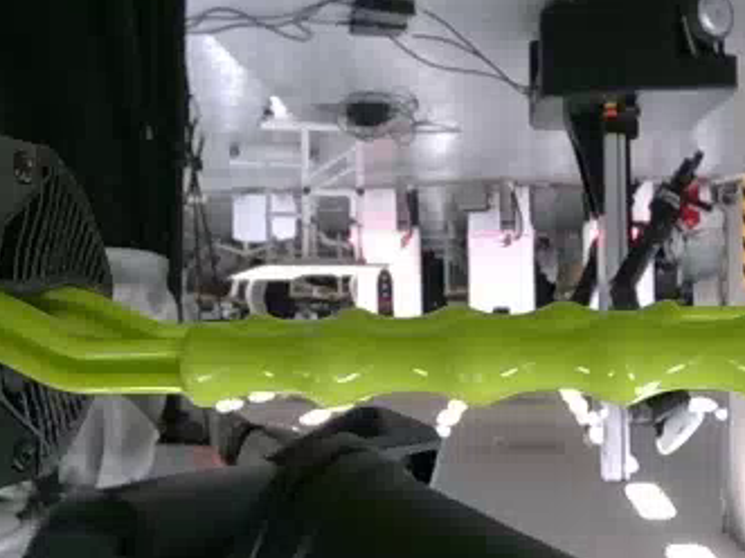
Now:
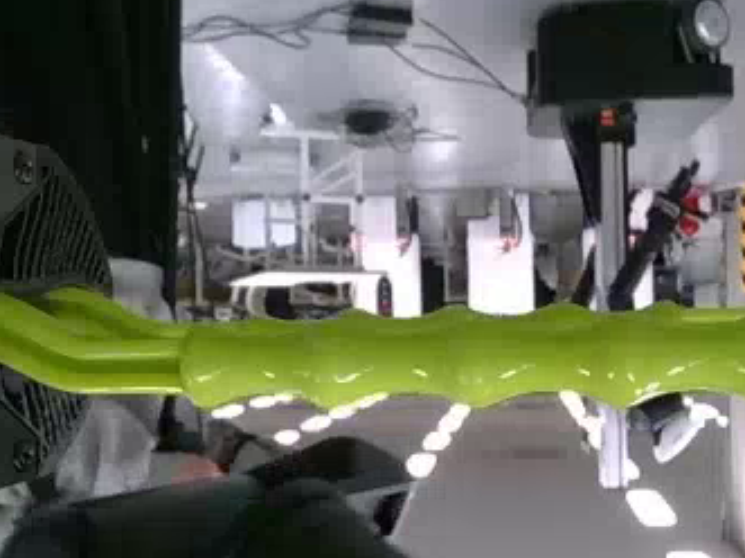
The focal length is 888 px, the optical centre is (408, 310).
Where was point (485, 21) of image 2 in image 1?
[487, 11]
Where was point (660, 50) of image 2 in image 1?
[663, 42]
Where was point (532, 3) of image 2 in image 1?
out of view
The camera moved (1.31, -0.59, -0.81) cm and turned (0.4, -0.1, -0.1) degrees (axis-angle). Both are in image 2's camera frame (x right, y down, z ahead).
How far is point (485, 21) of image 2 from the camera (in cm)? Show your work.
Same point in image 1: (487, 11)
Lens distortion: small
Without the rotation = (487, 11) rotated by (-0.4, 0.1, 0.1) degrees = (489, 18)
Shift in x = 489 − 485 = 4 px, too small to triangulate
Estimated depth ≈ 278.8 cm
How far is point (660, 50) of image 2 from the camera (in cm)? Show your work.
Same point in image 1: (663, 42)
Lens distortion: small
Without the rotation = (663, 42) rotated by (-0.4, 0.1, 0.1) degrees = (665, 49)
Shift in x = 665 − 660 = 5 px, too small to triangulate
Estimated depth ≈ 259.8 cm
